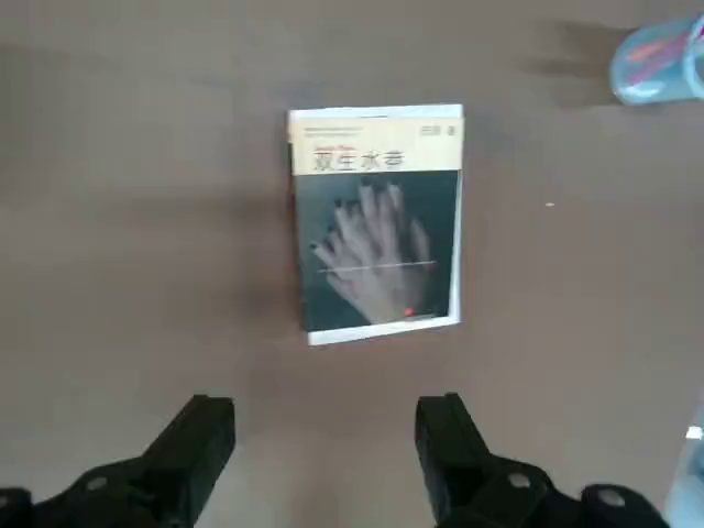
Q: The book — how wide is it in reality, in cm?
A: ~17.3 centimetres
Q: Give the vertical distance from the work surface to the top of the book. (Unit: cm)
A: ~5.3 centimetres
